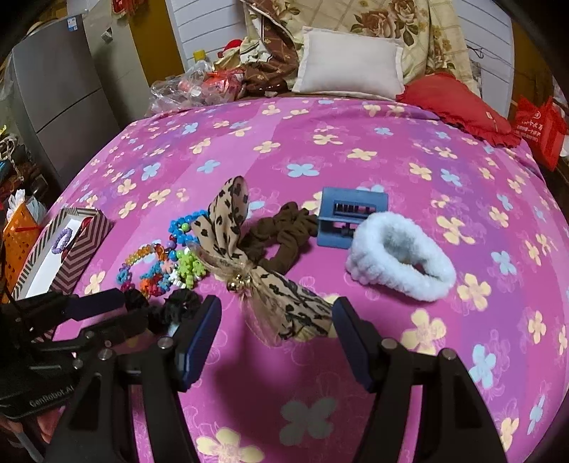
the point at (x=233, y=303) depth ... 6.6 in
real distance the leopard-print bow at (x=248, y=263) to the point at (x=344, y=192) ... 4.2 in
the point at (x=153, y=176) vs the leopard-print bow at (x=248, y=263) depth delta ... 6.7 in
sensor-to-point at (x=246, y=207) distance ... 6.6 in
